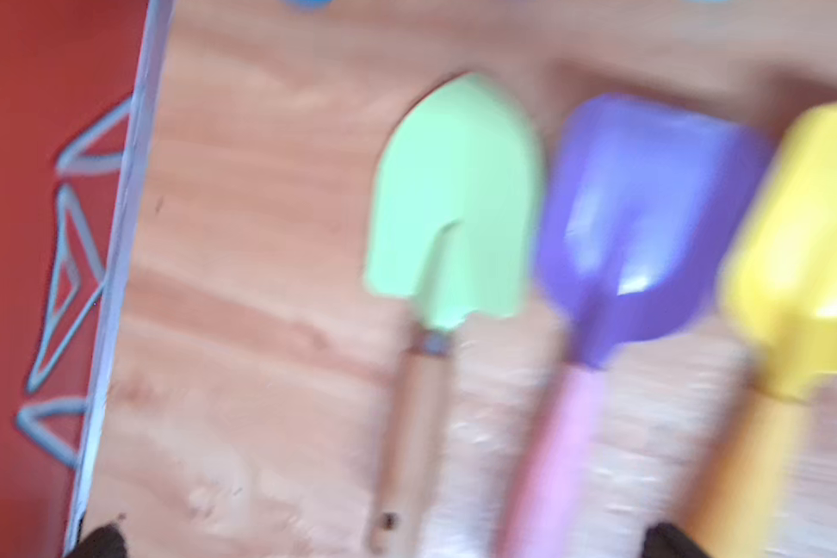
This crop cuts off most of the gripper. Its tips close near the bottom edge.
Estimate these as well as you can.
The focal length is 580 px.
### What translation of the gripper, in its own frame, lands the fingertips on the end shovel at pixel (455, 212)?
1.4 in to the right, 1.0 in down, 6.9 in forward

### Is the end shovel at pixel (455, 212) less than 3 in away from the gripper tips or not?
no

